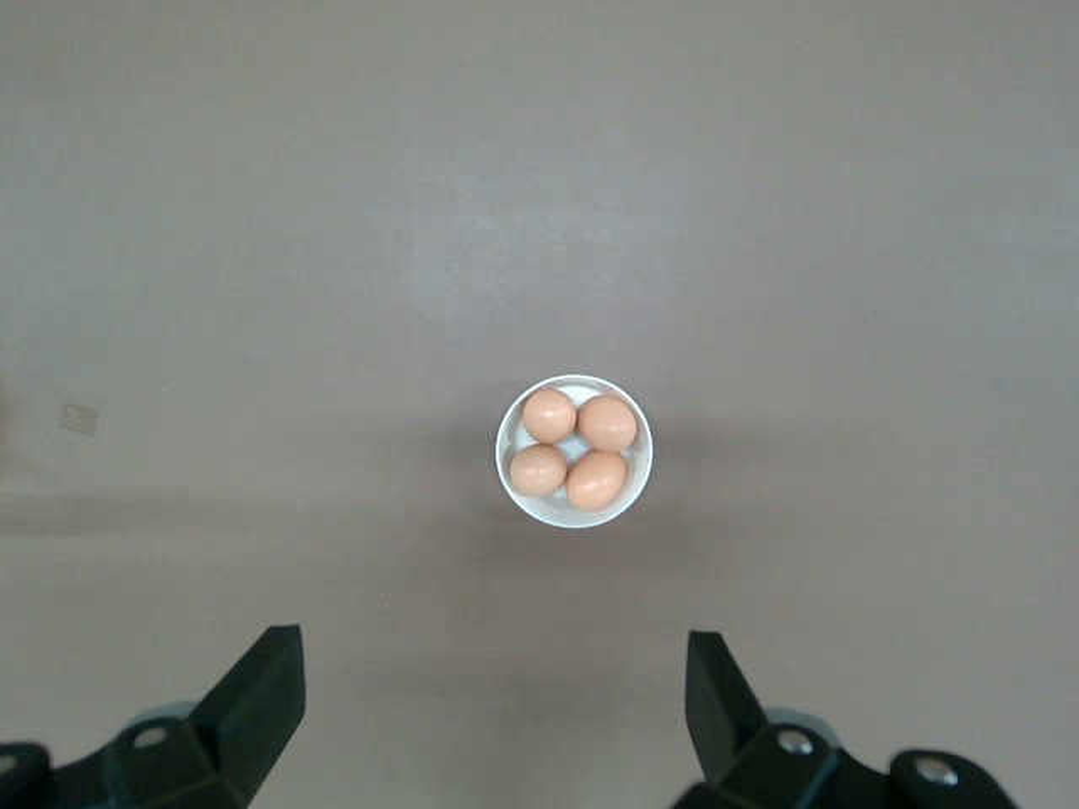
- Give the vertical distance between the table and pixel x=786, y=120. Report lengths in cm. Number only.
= 0.0
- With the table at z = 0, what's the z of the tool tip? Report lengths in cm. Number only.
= 38.0
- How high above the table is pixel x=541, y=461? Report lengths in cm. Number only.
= 4.7
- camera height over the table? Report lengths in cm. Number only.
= 53.4
